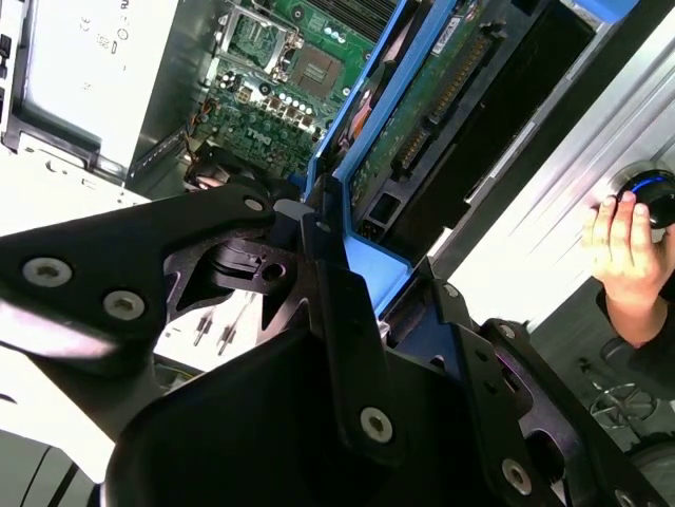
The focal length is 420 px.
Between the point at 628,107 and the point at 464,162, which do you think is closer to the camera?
the point at 464,162

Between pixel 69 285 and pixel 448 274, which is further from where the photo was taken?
pixel 448 274

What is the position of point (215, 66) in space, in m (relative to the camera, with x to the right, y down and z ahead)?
(-0.116, -0.179, 0.400)

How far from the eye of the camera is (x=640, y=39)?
24.7cm

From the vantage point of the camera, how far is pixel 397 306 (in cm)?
13.7

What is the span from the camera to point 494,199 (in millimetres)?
302

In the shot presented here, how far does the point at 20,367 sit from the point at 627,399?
2.065m

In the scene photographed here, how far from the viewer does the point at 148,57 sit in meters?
0.269

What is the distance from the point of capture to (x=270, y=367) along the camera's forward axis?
0.076 meters

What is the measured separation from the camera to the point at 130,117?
290mm

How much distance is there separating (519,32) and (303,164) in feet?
1.165

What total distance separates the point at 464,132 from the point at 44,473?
54.31 inches

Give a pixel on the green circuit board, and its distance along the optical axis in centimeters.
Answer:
[443,89], 11.9 centimeters

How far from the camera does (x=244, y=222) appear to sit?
0.331ft

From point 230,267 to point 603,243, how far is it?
49.9cm

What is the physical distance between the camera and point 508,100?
0.379 ft

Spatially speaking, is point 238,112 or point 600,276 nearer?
point 238,112

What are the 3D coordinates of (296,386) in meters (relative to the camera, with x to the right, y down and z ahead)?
(-0.007, 0.024, 0.074)
